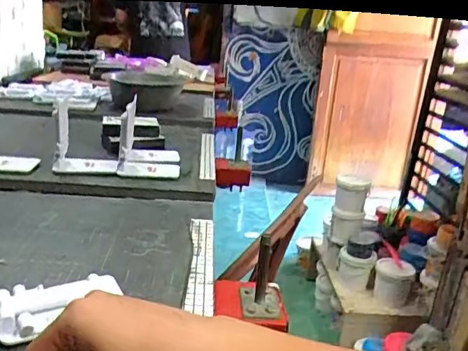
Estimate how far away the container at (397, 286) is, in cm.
154.9
